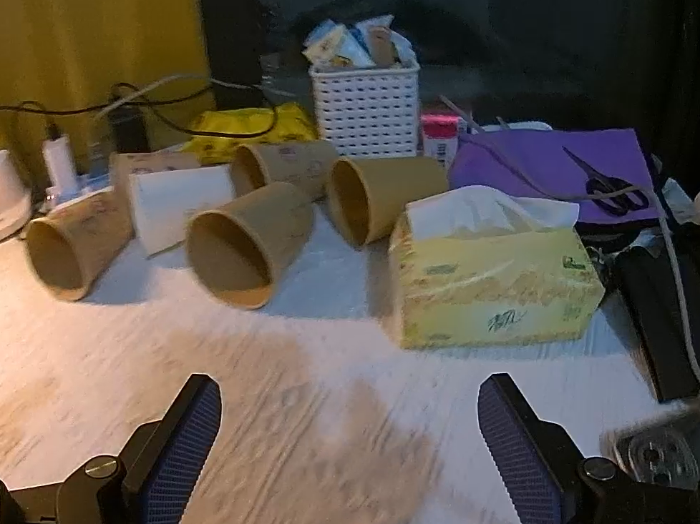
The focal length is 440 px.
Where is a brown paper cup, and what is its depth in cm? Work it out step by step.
Pixel: (236, 267)
Opposite edges: (210, 291), (280, 182)
Apparent span = √((280 − 210)² + (291 − 182)²) = 130 px
Real span ≈ 9.4 cm
Distance from the camera = focal length × real span / apparent span = 440 × 9.4 / 130 = 31.8 cm
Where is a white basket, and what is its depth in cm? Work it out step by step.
Pixel: (367, 111)
Opposite edges: (315, 113), (419, 110)
Apparent span = √((419 − 315)² + (113 − 110)²) = 104 px
Real span ≈ 9.7 cm
Distance from the camera = focal length × real span / apparent span = 440 × 9.7 / 104 = 41.0 cm
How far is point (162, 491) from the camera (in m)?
0.075
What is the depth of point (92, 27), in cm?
35.2
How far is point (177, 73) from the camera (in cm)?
41.4
